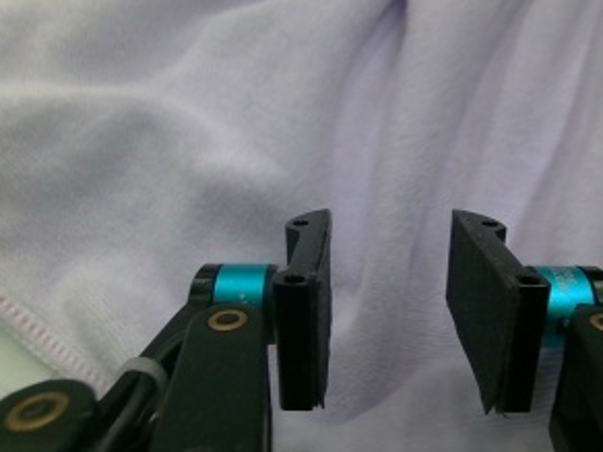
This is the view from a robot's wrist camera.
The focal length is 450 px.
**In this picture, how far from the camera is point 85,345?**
About 107 millimetres from the camera.

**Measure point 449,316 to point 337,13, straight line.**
Best guess: 124 millimetres.

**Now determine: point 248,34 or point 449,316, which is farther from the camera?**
My answer is point 248,34.

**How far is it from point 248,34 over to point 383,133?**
Approximately 69 millimetres.

